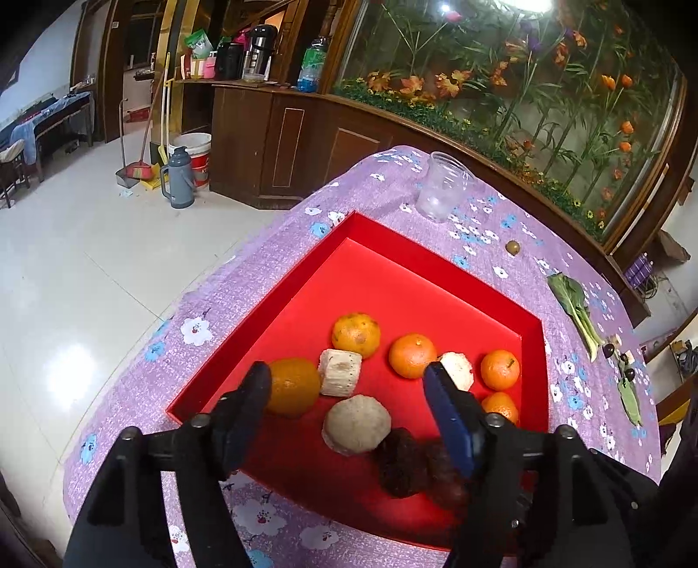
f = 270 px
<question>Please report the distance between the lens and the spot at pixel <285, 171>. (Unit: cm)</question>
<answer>136.6 cm</answer>
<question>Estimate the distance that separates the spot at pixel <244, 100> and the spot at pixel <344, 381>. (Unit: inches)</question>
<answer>57.6 in</answer>
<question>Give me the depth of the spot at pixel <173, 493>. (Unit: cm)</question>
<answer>9.2 cm</answer>
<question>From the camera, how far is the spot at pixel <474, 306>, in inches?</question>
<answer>10.1 in</answer>
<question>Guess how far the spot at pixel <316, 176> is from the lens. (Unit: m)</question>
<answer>1.401 m</answer>
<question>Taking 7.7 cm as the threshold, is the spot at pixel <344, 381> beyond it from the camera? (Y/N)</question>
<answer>Y</answer>
